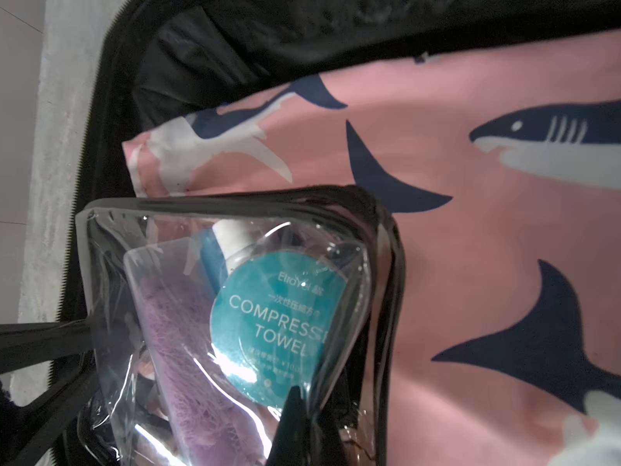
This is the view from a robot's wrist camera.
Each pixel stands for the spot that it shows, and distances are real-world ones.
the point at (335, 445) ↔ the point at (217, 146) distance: 0.153 meters
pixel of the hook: no hook in this image
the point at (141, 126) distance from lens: 0.193 meters
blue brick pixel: not in frame
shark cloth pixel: (465, 225)
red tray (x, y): not in this picture
